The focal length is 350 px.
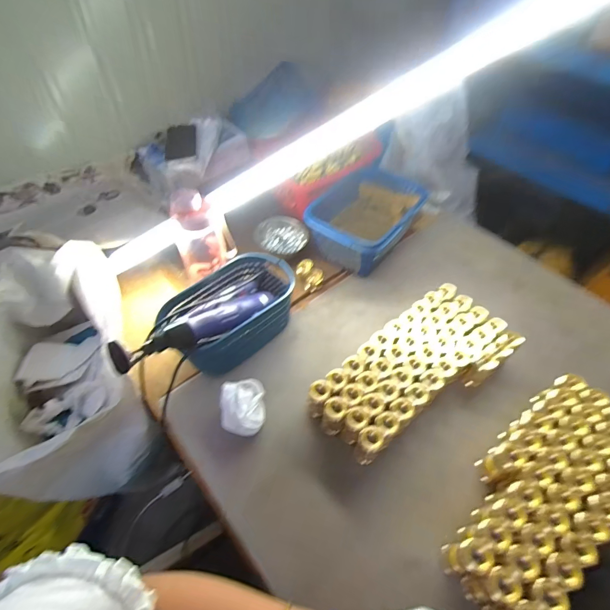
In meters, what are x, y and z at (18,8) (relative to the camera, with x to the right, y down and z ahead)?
(-0.603, -0.624, 0.734)

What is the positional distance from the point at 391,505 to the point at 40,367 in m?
0.669

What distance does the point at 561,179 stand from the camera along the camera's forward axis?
1136 mm

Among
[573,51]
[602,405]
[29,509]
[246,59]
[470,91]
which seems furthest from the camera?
[470,91]

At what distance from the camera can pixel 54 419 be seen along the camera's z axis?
0.590 metres

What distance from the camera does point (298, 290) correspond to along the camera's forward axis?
709mm

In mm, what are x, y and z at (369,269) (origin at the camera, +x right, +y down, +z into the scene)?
(129, -70, 696)

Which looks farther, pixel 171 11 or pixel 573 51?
pixel 573 51

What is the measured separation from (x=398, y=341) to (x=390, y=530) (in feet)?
0.858

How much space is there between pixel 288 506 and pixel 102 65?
2.691ft

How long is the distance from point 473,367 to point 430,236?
1.310 feet

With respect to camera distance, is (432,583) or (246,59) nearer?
(432,583)

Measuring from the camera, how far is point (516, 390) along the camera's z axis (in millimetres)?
571

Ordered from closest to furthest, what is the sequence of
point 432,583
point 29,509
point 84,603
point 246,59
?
point 84,603
point 432,583
point 29,509
point 246,59

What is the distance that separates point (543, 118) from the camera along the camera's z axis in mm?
1086

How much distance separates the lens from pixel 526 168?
1.175 meters

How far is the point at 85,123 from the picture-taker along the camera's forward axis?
68.6cm

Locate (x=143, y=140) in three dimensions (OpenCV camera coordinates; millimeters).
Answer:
(-356, -364, 770)

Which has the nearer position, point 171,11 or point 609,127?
point 171,11

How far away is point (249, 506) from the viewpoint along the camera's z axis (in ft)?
1.495

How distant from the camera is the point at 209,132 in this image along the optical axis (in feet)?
2.485

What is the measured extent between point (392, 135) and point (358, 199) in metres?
0.378

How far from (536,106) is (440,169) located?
346mm
